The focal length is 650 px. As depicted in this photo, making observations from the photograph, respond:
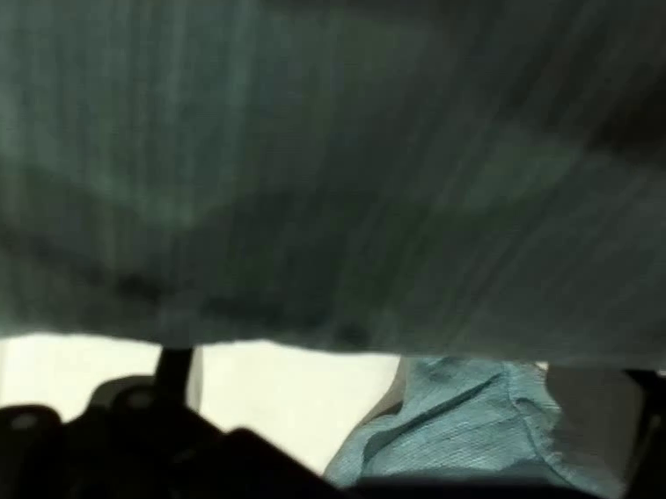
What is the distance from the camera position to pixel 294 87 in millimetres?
75

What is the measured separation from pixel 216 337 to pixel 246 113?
4.3 centimetres

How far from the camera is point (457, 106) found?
3.08 inches

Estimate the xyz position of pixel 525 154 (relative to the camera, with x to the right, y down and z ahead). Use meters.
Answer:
(0.023, -0.012, 0.083)

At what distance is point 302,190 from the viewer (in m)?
0.085

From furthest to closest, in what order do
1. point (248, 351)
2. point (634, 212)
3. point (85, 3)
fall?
point (248, 351)
point (634, 212)
point (85, 3)

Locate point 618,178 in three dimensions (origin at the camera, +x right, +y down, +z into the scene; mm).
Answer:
(35, -9, 85)

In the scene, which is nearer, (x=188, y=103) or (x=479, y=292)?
(x=188, y=103)

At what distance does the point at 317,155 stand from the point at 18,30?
3.7 cm

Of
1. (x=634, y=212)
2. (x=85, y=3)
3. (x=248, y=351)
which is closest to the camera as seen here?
(x=85, y=3)

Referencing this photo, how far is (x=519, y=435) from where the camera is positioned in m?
0.332

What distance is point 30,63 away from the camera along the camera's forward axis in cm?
7.2

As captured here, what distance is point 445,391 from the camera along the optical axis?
0.331m

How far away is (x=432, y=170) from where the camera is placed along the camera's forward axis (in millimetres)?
84

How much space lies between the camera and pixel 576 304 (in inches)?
3.92

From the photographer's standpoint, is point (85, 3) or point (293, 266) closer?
point (85, 3)

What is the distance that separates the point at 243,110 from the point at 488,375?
0.287 meters

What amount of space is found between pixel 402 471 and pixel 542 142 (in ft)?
0.905

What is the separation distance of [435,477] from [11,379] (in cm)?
22.6

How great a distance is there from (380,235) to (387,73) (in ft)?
0.078

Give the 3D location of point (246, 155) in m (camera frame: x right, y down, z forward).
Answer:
(-0.011, -0.012, 0.081)

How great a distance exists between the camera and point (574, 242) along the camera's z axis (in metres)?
0.091

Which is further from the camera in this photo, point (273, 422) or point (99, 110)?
point (273, 422)
